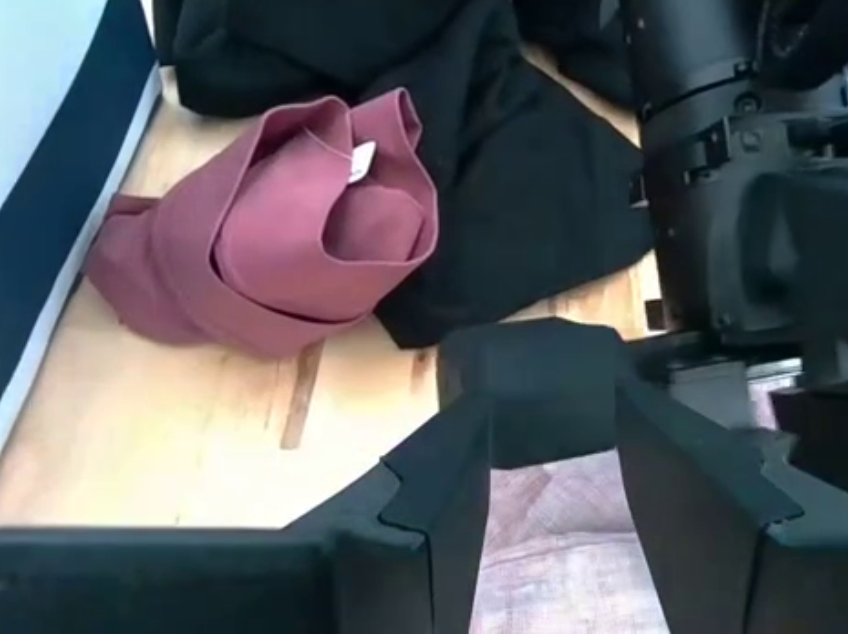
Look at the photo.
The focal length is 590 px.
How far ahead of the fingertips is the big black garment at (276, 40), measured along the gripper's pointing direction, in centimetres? About 30.4 cm
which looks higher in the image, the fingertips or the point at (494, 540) The fingertips
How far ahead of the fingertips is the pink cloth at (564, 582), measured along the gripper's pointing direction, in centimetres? About 10.6 cm
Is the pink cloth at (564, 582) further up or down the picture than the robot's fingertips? Down
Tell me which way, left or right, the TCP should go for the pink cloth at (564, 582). Right
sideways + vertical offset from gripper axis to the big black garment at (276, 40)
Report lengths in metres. Left: 0.152 m, then up: 0.090 m
